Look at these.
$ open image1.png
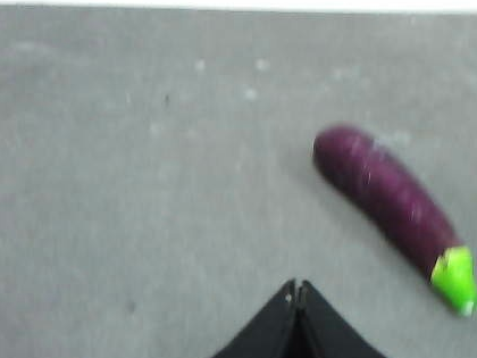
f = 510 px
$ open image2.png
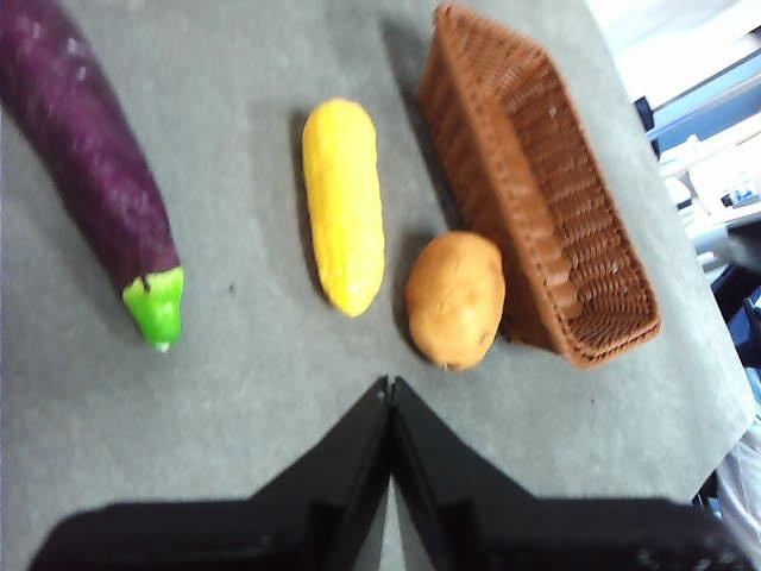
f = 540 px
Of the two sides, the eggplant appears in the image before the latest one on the right.
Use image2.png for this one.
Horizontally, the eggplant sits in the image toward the left.
